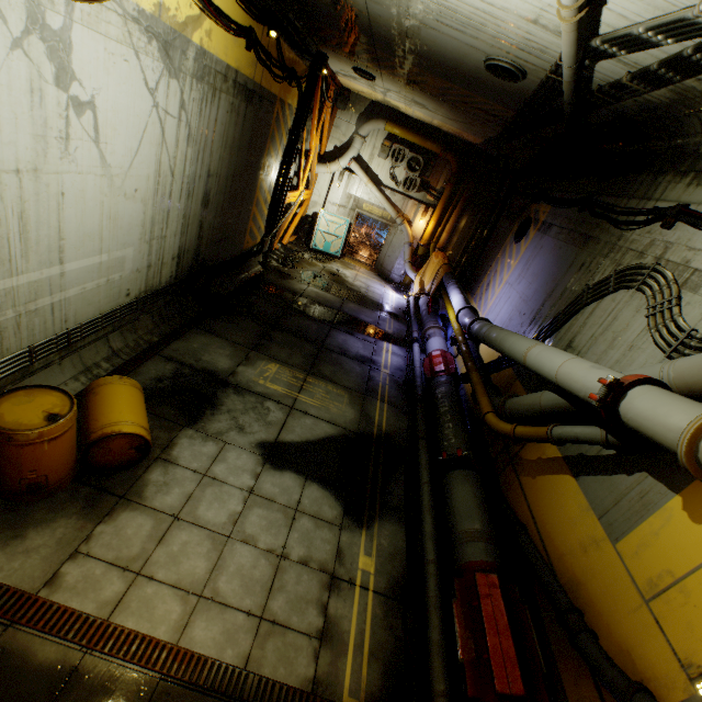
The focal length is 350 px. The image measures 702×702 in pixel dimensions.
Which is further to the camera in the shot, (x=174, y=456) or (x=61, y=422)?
(x=174, y=456)

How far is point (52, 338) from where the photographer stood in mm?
5270

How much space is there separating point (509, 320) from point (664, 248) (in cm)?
425

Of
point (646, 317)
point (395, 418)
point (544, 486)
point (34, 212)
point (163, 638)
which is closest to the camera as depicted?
point (163, 638)

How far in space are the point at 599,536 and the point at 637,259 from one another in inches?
175

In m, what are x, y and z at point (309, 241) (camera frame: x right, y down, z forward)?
(-2.22, -5.88, 18.92)

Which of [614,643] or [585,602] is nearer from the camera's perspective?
[614,643]

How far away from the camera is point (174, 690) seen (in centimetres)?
336

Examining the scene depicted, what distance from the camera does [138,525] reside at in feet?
14.6

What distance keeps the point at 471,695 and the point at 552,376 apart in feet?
12.6

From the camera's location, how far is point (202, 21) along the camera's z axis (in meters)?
5.74

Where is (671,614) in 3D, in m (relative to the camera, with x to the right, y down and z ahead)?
(3.22, 2.65, 3.52)

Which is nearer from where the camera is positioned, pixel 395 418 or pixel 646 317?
pixel 646 317

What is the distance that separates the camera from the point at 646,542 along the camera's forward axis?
402 centimetres

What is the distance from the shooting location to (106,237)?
18.3ft

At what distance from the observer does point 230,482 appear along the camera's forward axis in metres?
5.42

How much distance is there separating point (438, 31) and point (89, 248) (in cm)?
703

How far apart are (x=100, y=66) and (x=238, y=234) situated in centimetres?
634

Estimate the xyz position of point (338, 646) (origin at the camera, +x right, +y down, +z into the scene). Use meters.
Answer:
(-0.15, 3.48, 4.14)

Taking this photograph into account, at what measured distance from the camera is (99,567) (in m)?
3.94

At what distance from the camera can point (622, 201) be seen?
688 cm

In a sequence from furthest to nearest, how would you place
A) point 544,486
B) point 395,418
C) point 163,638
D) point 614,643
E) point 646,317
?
point 395,418 > point 544,486 > point 646,317 > point 614,643 > point 163,638

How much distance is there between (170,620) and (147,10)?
24.8 feet
